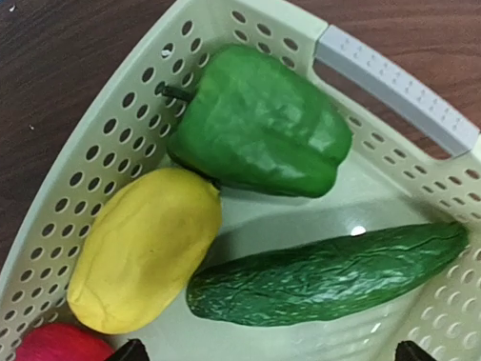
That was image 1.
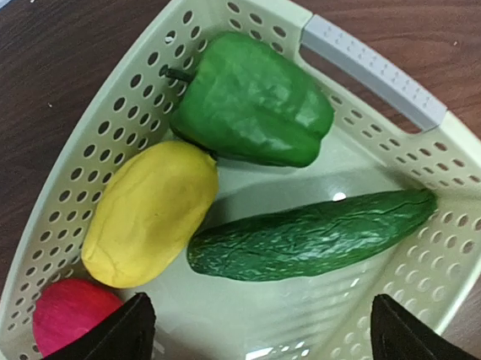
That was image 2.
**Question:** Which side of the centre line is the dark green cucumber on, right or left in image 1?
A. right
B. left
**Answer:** A.

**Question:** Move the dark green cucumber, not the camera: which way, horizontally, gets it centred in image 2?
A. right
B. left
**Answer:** B.

